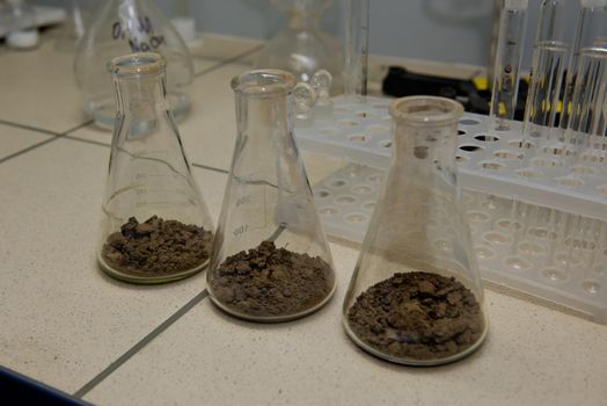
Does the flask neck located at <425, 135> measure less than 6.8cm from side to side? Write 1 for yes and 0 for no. 1
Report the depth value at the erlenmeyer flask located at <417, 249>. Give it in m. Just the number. 0.63
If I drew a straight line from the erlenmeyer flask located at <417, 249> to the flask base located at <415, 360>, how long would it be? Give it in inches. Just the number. 3
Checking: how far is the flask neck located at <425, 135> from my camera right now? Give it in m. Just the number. 0.58
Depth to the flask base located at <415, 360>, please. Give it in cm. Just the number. 58
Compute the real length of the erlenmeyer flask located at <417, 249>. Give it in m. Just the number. 0.16
